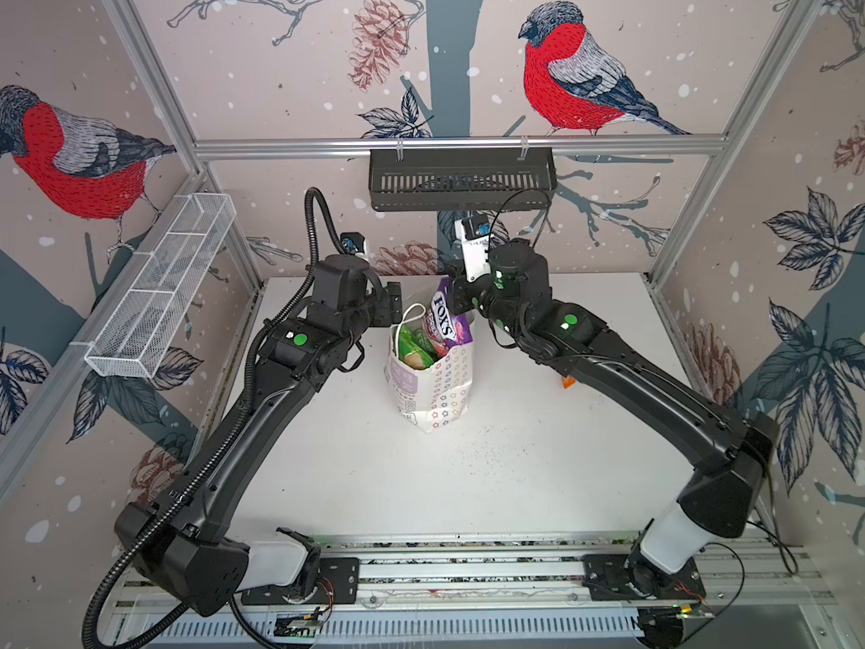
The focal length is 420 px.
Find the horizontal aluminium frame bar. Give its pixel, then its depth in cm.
(374, 147), 95.2 cm
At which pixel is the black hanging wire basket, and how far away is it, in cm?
(399, 183), 95.0 cm
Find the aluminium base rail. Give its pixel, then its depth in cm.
(504, 573), 76.1 cm
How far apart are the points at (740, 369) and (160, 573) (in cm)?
108.6
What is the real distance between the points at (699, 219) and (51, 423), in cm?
135.5
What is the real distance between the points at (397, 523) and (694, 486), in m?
0.534
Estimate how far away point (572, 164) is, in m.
1.009
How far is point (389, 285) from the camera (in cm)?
65.9
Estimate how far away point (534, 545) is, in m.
0.805
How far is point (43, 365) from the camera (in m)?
0.611
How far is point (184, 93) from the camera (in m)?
0.875
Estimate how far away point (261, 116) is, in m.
0.909
